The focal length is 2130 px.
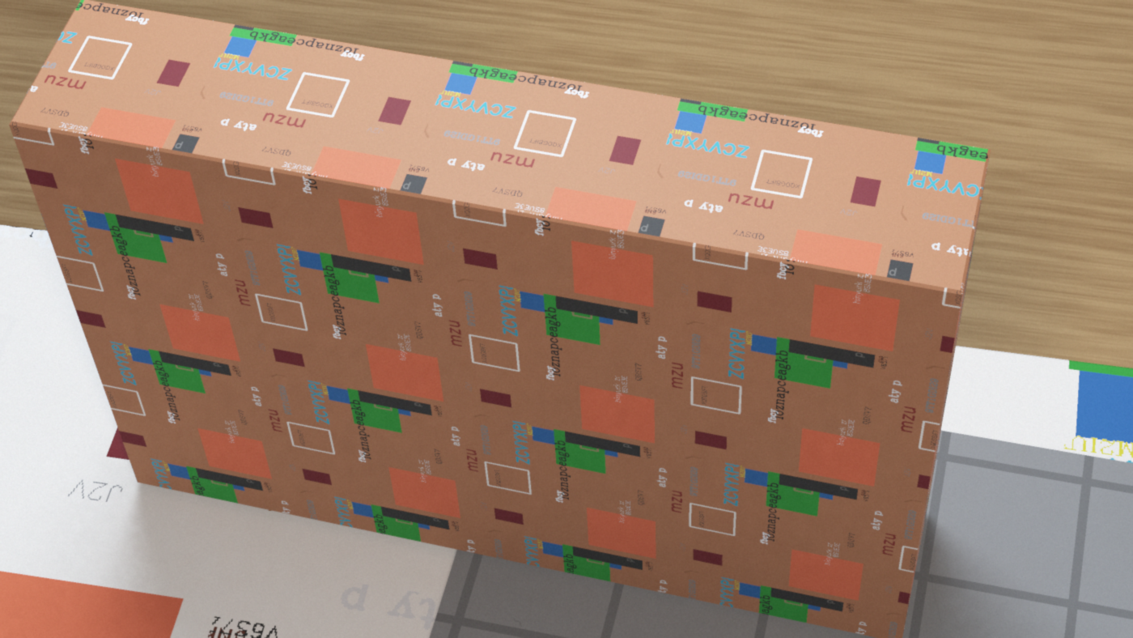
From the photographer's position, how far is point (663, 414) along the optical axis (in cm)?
67.1

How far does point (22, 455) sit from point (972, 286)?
1.05m

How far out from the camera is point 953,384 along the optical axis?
810 millimetres

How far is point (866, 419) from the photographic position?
25.37 inches

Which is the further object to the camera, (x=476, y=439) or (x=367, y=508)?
(x=367, y=508)

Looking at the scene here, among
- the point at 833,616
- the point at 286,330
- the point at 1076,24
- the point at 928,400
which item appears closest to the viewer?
the point at 928,400

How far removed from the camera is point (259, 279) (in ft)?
2.20

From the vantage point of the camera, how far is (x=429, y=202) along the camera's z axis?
617mm

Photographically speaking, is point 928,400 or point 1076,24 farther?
point 1076,24

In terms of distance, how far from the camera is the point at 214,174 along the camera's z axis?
2.078ft

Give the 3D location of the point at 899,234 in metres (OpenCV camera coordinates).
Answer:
(0.094, -0.024, 0.600)

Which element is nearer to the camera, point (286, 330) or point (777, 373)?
point (777, 373)

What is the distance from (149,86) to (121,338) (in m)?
0.11

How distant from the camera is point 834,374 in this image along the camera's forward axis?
0.63 metres

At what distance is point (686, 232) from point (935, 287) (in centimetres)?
7.1

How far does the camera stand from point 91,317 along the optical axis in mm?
714

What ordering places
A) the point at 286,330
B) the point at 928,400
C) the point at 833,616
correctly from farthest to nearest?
1. the point at 833,616
2. the point at 286,330
3. the point at 928,400

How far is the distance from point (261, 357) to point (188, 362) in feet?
0.10

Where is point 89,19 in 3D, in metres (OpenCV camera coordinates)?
(-0.149, -0.093, 0.666)

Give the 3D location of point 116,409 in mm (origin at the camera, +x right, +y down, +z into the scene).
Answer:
(-160, 32, 757)

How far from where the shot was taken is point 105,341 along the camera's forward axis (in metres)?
0.72

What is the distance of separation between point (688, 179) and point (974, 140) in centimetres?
123.2

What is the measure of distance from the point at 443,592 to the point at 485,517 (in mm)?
35
